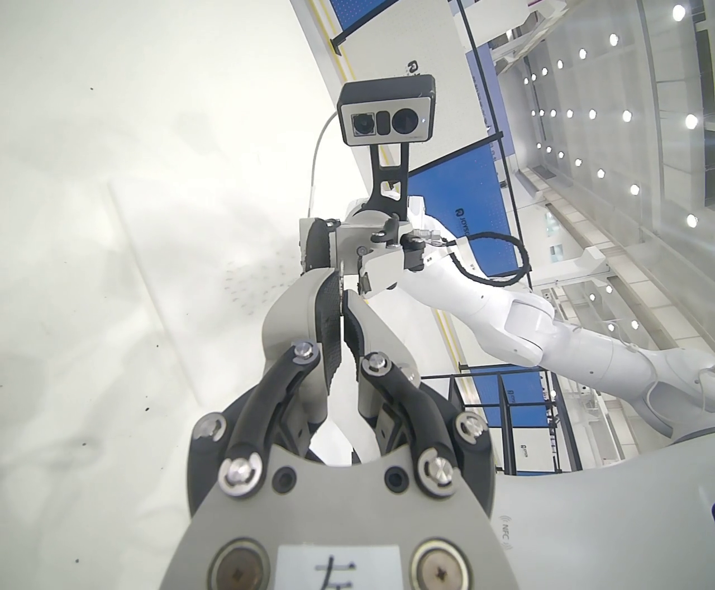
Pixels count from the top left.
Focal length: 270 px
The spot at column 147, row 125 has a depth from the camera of 23 cm.
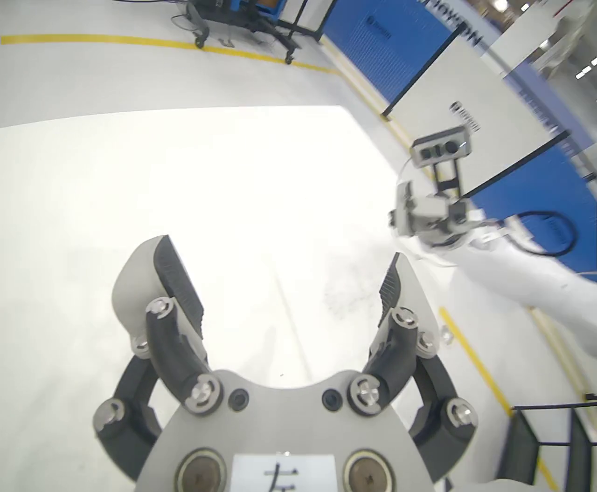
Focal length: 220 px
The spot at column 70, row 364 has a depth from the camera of 18 cm.
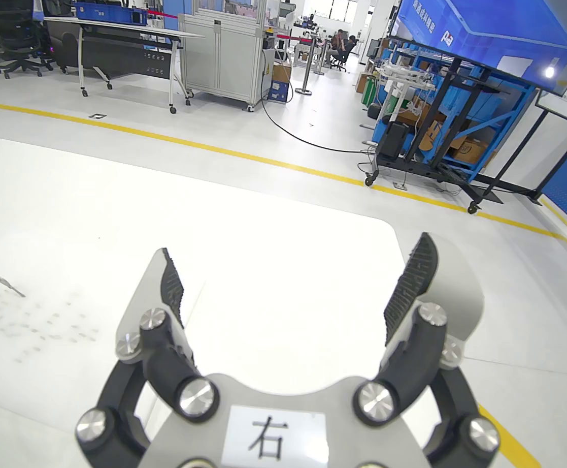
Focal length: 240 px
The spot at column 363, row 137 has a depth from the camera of 309 cm.
